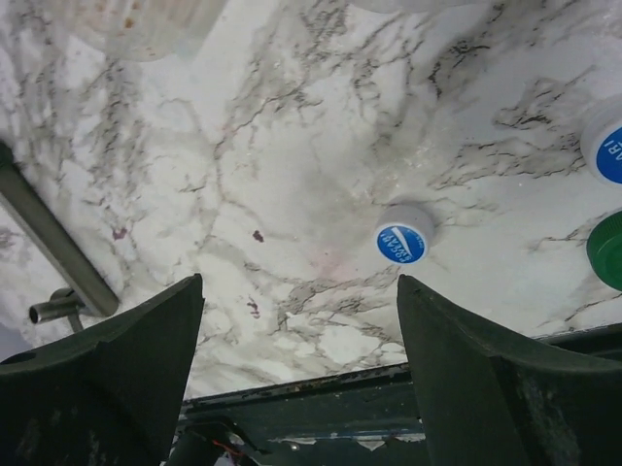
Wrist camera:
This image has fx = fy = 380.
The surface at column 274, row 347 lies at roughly 0.341 meters from the camera.
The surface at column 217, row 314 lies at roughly 0.345 meters from the camera.
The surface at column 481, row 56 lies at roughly 0.145 meters from the camera.
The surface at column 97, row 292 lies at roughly 0.385 meters from the camera.
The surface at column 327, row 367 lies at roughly 0.327 meters from the camera.
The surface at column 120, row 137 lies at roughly 0.252 meters from the camera.
